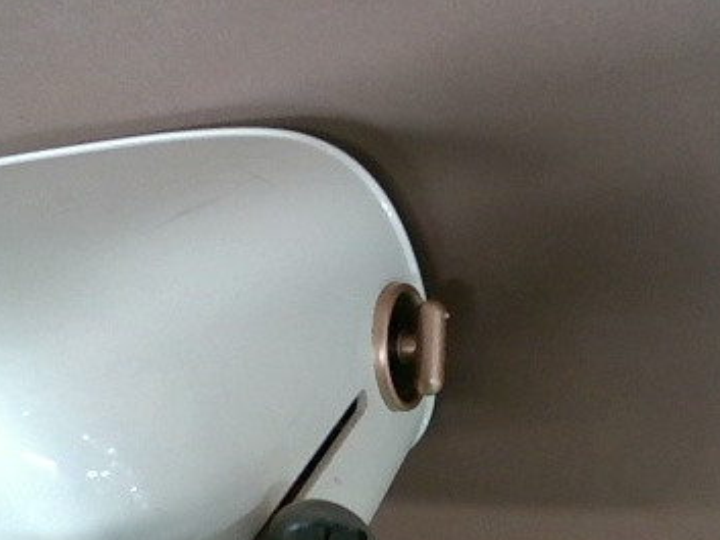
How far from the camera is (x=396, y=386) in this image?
0.780ft

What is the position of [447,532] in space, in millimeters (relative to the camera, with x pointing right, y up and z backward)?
(36, -109, -320)

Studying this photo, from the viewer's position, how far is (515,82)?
0.779 feet

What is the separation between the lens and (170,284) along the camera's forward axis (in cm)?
17.7

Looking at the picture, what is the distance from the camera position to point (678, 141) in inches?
8.95

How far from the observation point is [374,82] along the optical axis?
0.253 m

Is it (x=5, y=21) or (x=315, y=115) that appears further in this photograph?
(x=5, y=21)

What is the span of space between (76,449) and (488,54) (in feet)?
0.531

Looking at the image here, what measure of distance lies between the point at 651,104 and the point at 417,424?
129mm

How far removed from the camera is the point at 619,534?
0.290 meters

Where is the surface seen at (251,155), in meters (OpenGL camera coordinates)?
(-0.032, 0.034, -0.238)

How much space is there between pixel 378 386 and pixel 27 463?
0.364 ft

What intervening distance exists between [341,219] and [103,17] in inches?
4.71

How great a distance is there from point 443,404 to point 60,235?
16.0 cm

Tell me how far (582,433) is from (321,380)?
12.2cm

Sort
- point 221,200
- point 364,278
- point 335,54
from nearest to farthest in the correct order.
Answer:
point 221,200, point 364,278, point 335,54

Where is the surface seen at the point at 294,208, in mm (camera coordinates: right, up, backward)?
(-18, 17, -221)

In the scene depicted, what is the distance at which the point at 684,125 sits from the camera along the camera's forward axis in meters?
0.225

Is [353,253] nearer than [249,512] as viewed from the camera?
No

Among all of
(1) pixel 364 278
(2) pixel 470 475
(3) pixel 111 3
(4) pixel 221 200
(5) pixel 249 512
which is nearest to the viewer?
(5) pixel 249 512

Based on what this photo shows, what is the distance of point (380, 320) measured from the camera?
0.762 ft

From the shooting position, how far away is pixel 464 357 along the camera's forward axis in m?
0.283
